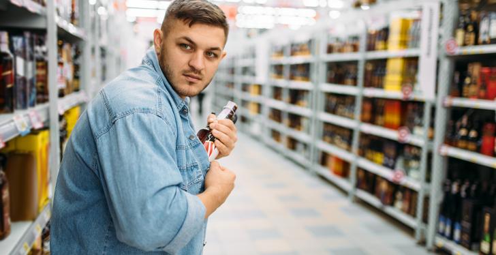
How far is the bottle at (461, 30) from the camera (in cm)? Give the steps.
Edges: (462, 14), (458, 45)
Actual span ≈ 25.5 cm
Apparent span = √((462 - 458)² + (45 - 14)²) = 31 px
Focal length ≈ 410 px
Depth = focal length × actual span / apparent span = 410 × 25.5 / 31 = 337.3 cm
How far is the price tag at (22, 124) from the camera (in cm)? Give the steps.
Edges: (18, 113), (26, 134)
Actual span ≈ 8.0 cm
Apparent span = √((26 - 18)² + (134 - 113)²) = 22 px
Depth = focal length × actual span / apparent span = 410 × 8.0 / 22 = 149.1 cm
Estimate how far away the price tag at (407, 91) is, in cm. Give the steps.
Edges: (407, 83), (407, 100)
Actual span ≈ 15.4 cm
Apparent span = 100 - 83 = 17 px
Depth = focal length × actual span / apparent span = 410 × 15.4 / 17 = 371.4 cm
